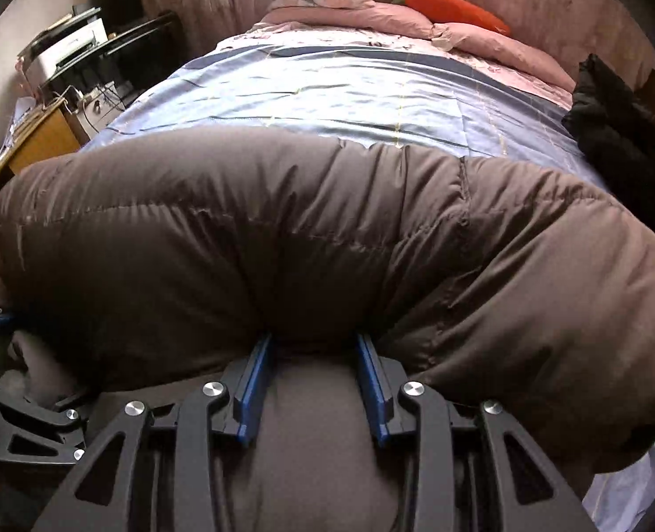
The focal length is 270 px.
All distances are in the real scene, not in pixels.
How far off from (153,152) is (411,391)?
13.1 cm

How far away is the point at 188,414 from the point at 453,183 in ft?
0.389

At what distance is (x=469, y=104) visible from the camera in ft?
1.144

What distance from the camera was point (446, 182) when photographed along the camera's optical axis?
0.096m

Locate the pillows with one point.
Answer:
[408,22]

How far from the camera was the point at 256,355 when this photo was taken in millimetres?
94

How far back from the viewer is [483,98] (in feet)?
1.210

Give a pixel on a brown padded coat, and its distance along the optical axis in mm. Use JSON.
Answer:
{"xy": [320, 229], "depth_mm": 95}

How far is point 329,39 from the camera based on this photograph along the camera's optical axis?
51.7 centimetres

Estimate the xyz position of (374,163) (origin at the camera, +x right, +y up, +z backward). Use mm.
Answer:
(19, 42, -104)

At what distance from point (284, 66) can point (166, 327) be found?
48.2 centimetres

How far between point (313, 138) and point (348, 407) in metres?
0.109

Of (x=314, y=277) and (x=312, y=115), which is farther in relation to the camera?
(x=312, y=115)

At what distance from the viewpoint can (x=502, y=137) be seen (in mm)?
305

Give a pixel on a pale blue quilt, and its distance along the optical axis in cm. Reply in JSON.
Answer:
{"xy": [342, 93], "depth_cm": 32.4}

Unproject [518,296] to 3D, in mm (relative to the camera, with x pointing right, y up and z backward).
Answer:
(60, -9, -69)

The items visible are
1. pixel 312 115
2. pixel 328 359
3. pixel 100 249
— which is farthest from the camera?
pixel 312 115

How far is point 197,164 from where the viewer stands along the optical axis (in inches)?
3.54

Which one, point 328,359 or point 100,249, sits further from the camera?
point 328,359

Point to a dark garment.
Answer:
(606,115)

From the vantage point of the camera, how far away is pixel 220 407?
6.6 cm
